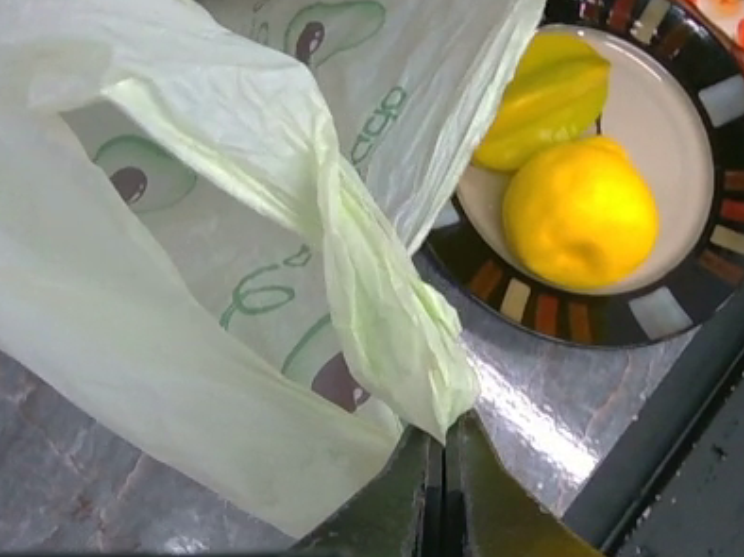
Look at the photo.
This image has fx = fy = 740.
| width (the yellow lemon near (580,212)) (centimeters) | 6.9 |
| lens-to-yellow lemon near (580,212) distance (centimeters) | 34.5 |
